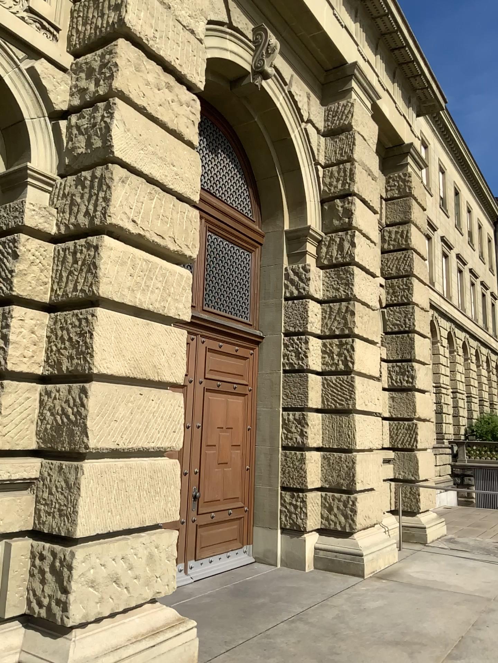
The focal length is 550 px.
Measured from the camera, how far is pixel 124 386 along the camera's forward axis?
3832mm

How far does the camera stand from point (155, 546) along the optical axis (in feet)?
12.7

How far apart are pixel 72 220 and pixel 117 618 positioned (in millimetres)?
2716

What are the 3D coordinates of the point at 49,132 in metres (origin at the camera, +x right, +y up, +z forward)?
(-1.48, 1.43, 4.11)

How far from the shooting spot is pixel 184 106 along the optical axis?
15.1ft

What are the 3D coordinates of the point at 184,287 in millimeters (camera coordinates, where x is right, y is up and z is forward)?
(-508, 294, 4395)

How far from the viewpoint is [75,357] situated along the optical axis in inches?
148

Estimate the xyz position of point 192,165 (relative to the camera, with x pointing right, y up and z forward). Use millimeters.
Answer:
(-467, 1323, 4605)

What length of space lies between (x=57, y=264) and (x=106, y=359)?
0.78 m

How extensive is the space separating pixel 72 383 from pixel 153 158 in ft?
5.81

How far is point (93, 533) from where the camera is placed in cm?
351

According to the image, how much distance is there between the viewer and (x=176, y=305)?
4.28 m

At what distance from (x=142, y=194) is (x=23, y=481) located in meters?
2.14

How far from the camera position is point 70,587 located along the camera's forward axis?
334cm

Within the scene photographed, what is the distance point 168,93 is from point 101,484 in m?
3.05

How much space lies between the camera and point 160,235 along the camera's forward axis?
4152 mm

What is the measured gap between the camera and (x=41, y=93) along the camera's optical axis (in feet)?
13.4
